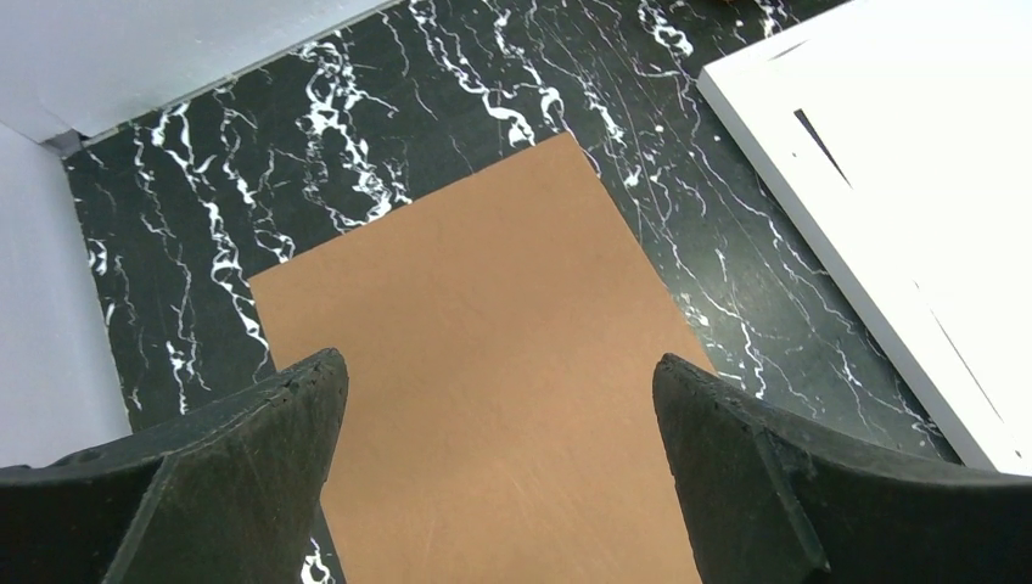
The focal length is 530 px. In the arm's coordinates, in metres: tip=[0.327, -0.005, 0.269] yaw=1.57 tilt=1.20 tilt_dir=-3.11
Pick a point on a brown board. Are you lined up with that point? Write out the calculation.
Brown board: at (488, 303)
Going straight down, the gripper lands at: (530, 430)
Offset right in the image ≈ -0.032 m
Offset up in the image ≈ 0.097 m
Image right, in the arm's axes = (cos(yaw), sin(yaw)) = (cos(1.57), sin(1.57)) = (0.001, 1.000)
Image up, in the arm's axes = (-sin(yaw), cos(yaw)) = (-1.000, 0.001)
Move = offset right × image right + offset up × image up = -0.032 × (0.001, 1.000) + 0.097 × (-1.000, 0.001) = (-0.097, -0.032) m
Target = tip + move = (0.327, -0.005) + (-0.097, -0.032) = (0.230, -0.037) m
Length of the move = √((-0.097)² + (-0.032)²) = 0.102 m
Lined up (within 0.02 m)? 0.102 ≥ 0.02, so no
